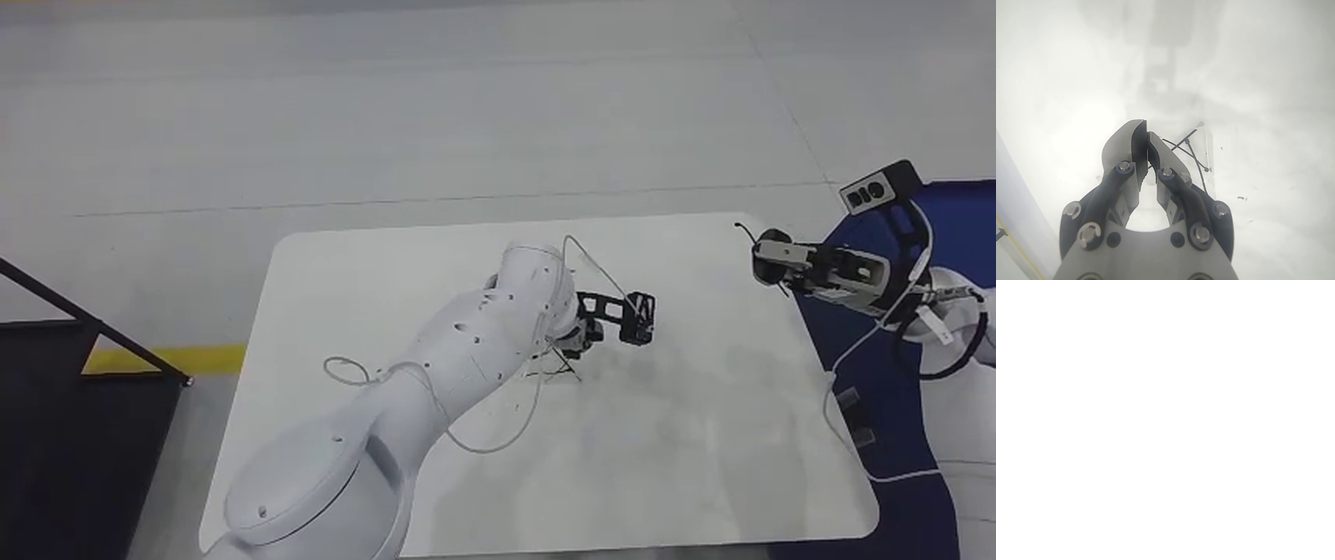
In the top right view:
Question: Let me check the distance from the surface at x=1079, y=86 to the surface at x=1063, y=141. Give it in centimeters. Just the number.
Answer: 9.3

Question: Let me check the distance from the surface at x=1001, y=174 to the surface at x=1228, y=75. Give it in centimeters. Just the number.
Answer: 235.5

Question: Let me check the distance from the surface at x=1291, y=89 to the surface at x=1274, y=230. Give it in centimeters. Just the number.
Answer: 19.0

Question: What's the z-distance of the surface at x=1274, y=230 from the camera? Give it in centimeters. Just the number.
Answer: 21.9

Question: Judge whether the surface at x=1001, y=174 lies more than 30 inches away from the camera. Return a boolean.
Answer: True

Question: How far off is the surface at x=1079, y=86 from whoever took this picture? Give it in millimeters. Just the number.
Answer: 176

